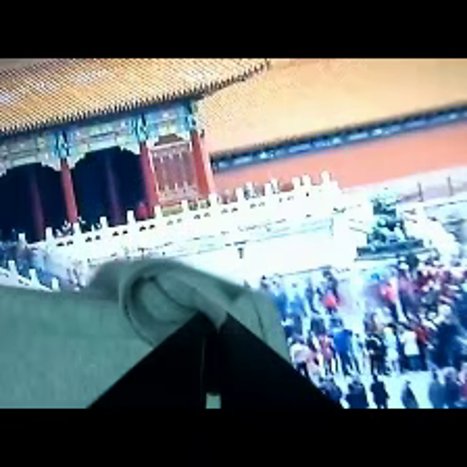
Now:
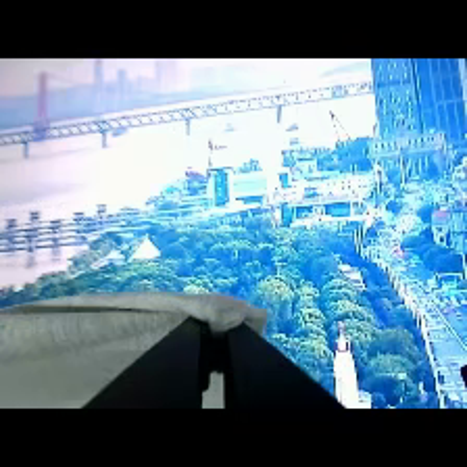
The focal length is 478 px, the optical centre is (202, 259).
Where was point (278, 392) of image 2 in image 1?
on the gripper
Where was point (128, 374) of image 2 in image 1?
on the gripper
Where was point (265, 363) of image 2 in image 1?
on the gripper
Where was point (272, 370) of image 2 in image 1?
on the gripper
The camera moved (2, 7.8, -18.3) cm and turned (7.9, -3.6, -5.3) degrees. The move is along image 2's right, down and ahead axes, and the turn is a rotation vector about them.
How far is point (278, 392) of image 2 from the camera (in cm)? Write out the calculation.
Same point in image 1: it moves with the camera, so can't triangulate
Depth ≈ 13.5 cm
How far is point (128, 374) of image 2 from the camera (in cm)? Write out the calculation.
Same point in image 1: it moves with the camera, so can't triangulate
Depth ≈ 13.7 cm
